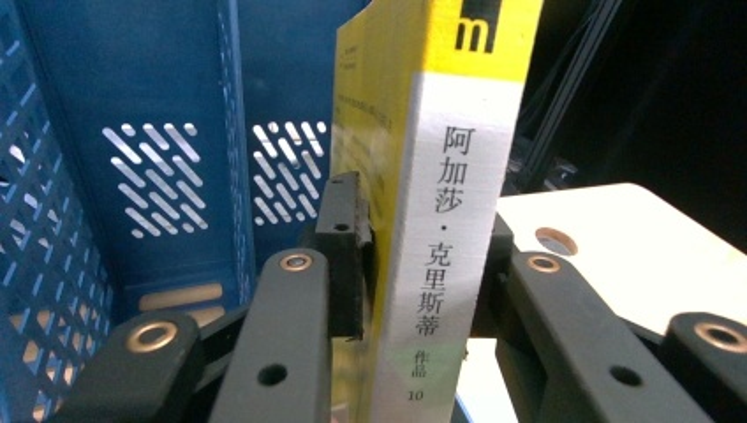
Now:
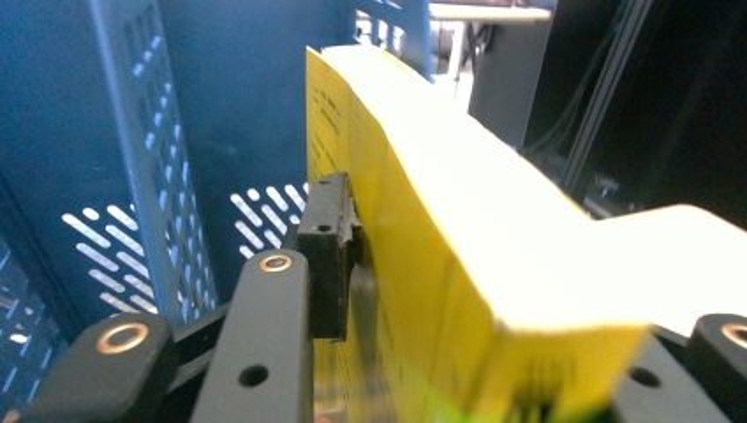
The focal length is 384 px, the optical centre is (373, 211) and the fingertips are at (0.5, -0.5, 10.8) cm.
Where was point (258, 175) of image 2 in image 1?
[281, 110]
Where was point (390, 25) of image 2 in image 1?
out of view
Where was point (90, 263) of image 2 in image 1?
[120, 176]
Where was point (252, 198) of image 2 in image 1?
[272, 130]
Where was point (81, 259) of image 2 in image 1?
[113, 172]
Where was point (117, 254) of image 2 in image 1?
[145, 171]
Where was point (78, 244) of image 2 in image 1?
[112, 157]
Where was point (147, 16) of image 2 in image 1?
out of view
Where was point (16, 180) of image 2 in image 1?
[66, 89]
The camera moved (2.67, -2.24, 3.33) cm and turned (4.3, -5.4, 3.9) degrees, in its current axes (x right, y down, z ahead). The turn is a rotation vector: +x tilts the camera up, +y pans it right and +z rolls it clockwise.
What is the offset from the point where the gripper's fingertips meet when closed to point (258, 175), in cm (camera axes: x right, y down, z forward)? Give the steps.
Match in image 1: (281, 110)
Lens distortion: small
Without the rotation = (281, 110) rotated by (-4.3, 5.4, -3.9) degrees = (314, 147)
Parallax in x = 314 − 258 = 56 px
Pixels from centre = 314 − 373 = -59 px
Depth = (focal length × move right − pixels from centre × move ahead) / parallax = (384 × 2.67 − (-59) × 3.33) / 56 = (1025.28 − (-196.47)) / 56 = 1221.75 / 56 = 21.8 cm
Right of the camera = (x − centre x) × depth / focal length = (258 − 373) × 21.8 / 384 = -6.5 cm
Down from the camera = (y − centre y) × depth / focal length = (175 − 211) × 21.8 / 384 = -2.0 cm
From the fingertips = (right, down, depth) − fingertips = (-6.5, -2.0, 21.8) − (0.5, -0.5, 10.8) = (-7.0, -1.5, 11.0) cm
If I closed now, would that point be between the fingertips? no
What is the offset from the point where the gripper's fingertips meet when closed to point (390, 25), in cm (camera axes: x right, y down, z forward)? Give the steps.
Match in image 1: out of view, so can't triangulate
Depth by eye ≈ 13.0 cm
Right of the camera = (x − centre x) × depth / focal length = (390 − 373) × 13.0 / 384 = 0.6 cm
Down from the camera = (y − centre y) × depth / focal length = (25 − 211) × 13.0 / 384 = -6.3 cm
From the fingertips = (right, down, depth) − fingertips = (0.6, -6.3, 13.0) − (0.5, -0.5, 10.8) = (0.1, -5.8, 2.2) cm
If I closed now, would that point be between the fingertips? no
